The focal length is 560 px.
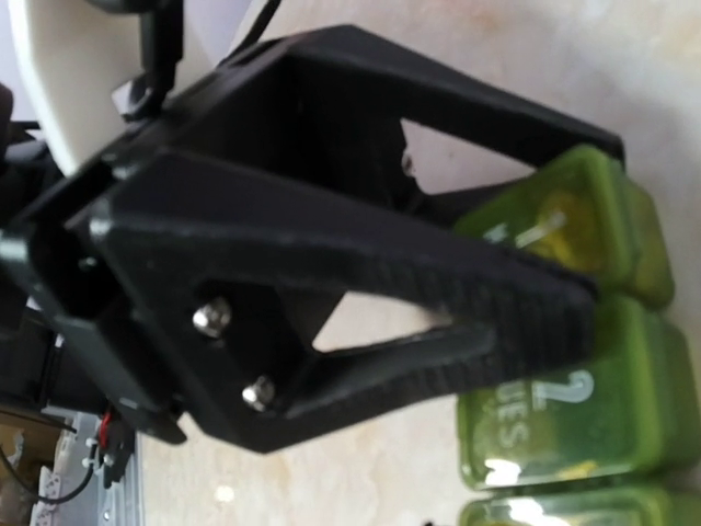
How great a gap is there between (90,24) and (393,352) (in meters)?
0.095

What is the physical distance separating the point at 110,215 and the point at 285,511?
0.151 metres

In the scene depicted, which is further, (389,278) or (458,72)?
(458,72)

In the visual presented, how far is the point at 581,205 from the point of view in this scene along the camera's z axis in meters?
0.094

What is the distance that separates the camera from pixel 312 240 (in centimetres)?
8.0

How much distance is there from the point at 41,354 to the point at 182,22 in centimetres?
42.3

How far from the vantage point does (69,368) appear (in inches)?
18.13

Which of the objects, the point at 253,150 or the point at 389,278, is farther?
the point at 253,150

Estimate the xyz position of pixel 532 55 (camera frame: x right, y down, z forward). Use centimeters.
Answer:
(5.4, -6.0, 15.0)

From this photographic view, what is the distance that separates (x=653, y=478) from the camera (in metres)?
0.073

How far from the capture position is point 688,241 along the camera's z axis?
0.097 metres

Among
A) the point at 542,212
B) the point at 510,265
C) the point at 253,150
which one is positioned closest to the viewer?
the point at 510,265

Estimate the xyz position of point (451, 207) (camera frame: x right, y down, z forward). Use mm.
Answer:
(29, -15, 150)

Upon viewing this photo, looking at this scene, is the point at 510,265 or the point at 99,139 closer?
the point at 510,265

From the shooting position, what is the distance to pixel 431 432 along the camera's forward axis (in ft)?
0.475

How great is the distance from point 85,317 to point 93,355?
0.41 inches

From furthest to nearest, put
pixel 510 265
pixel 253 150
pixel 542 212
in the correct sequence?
pixel 253 150 → pixel 542 212 → pixel 510 265

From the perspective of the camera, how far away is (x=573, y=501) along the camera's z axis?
0.254 feet

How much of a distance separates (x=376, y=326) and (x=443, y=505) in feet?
0.211

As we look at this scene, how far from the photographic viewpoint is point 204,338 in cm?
9.7

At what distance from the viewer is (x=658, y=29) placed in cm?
11.4

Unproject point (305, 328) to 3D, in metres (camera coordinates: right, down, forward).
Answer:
(-0.010, 0.016, 0.136)

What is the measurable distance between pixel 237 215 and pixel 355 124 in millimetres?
58
